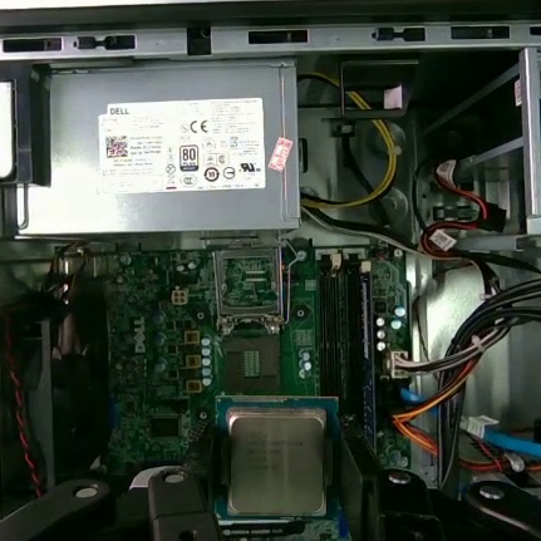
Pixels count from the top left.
Input: Which way, right or left, should the grey metal box @ column 93, row 196 be shifted to be centred horizontally in the image?
Output: right
Input: Could you check if the grey metal box @ column 93, row 196 is to the left or right of the green motherboard @ column 280, row 321 in this image?
Output: left
Input: which direction in depth does the grey metal box @ column 93, row 196 travel to get to the green motherboard @ column 280, row 321: farther from the camera or closer to it?
Output: farther
